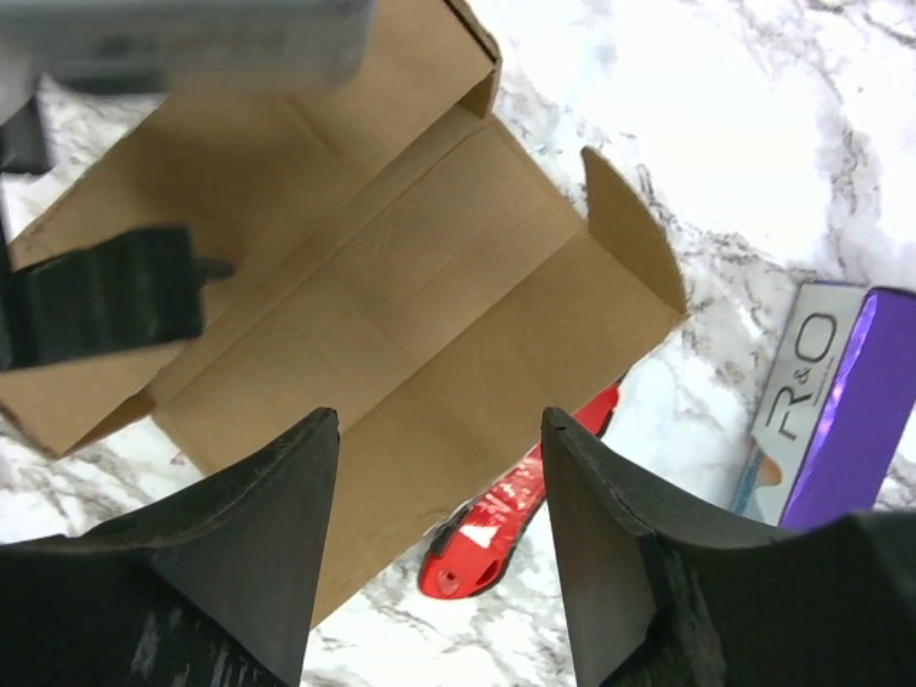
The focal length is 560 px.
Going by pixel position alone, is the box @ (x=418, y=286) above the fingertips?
Yes.

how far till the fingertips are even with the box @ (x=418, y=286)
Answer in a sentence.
Looking down the gripper's axis, the fingertips are behind the box @ (x=418, y=286) by 12.4 centimeters.

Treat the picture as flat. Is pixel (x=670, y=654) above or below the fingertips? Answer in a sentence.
Pixel (x=670, y=654) appears below the fingertips in the picture.

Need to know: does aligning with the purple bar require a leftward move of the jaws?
no

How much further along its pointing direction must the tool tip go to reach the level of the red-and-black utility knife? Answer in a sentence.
The approach depth from the fingertips to the red-and-black utility knife is about 2.3 centimeters.

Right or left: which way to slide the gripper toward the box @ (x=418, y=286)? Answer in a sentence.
Compared with the jaws, the box @ (x=418, y=286) is off to the left.

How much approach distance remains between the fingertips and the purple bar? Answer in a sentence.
Depth-wise, along the approach, the purple bar lies in front of the fingers by 5.1 centimeters.

